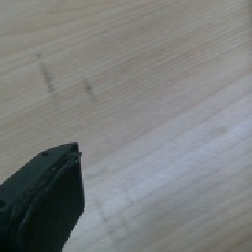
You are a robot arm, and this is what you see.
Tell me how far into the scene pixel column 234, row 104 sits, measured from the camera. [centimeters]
15.8 centimeters.
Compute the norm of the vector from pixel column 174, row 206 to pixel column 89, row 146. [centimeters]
5.8 centimeters.
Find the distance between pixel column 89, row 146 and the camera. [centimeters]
17.2 centimeters.
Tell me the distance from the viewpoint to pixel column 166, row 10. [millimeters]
186 millimeters.
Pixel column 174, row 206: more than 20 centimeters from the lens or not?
No.
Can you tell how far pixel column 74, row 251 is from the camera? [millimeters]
156 millimeters.
